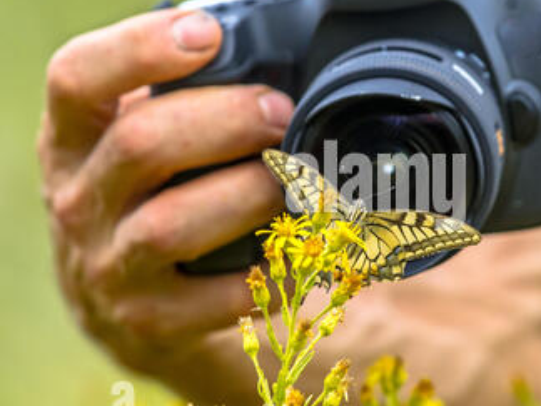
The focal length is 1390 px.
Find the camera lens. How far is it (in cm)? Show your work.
Location: (404, 132)
Edge pixels: (309, 86), (500, 177)
Size in pixels = sqrt((500 - 309)^2 + (177 - 86)^2) = 212 px
Physical size ≈ 7.4 cm
Depth = focal length * physical size / size in pixels = 1390 * 7.4 / 212 = 48.5 cm
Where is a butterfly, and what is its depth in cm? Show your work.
Location: (373, 224)
Edge pixels: (264, 162), (476, 243)
Size in pixels = sqrt((476 - 264)^2 + (243 - 162)^2) = 227 px
Physical size ≈ 7.1 cm
Depth = focal length * physical size / size in pixels = 1390 * 7.1 / 227 = 43.5 cm
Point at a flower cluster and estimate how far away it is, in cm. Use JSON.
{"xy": [308, 271], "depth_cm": 41.1}
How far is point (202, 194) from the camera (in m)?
0.578
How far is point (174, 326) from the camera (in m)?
0.608
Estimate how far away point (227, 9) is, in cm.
58.9
